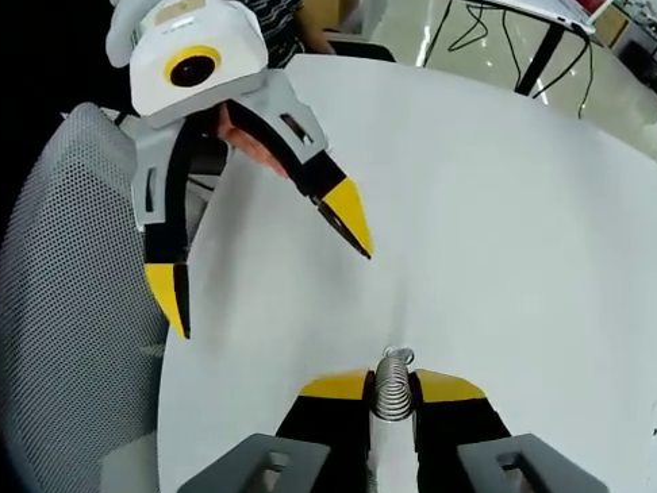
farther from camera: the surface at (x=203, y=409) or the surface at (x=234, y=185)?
surface at (x=234, y=185)
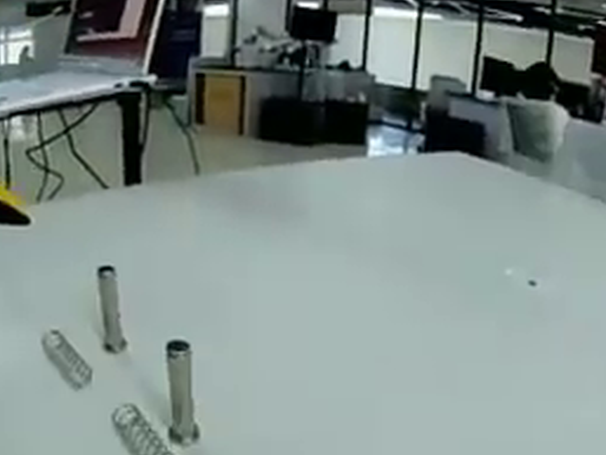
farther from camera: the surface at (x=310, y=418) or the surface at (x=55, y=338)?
surface at (x=55, y=338)
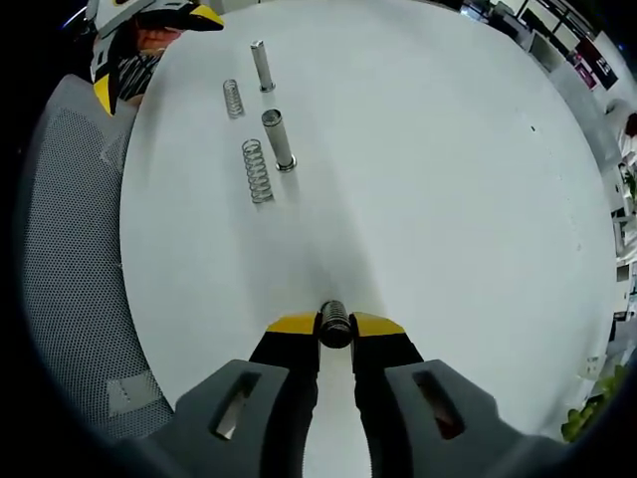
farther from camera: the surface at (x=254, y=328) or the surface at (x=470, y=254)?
surface at (x=470, y=254)
